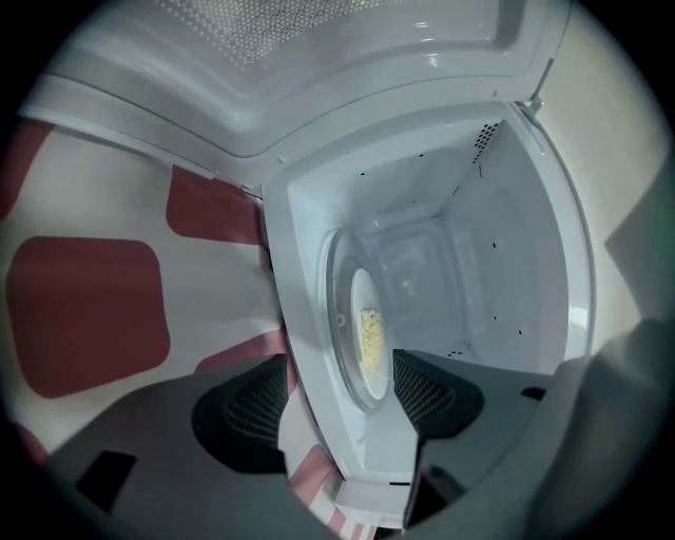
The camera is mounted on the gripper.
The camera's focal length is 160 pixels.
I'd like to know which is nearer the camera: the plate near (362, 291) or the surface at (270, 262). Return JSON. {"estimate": "surface at (270, 262)"}
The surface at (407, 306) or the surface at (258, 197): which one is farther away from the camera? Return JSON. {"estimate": "surface at (407, 306)"}
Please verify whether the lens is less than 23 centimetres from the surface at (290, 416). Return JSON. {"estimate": true}
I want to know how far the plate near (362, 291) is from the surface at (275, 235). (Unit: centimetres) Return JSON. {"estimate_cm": 10.6}
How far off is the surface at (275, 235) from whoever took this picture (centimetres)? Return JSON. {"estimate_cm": 11.5}
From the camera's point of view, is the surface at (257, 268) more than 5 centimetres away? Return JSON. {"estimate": true}
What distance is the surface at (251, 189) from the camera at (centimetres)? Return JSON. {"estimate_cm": 11.1}
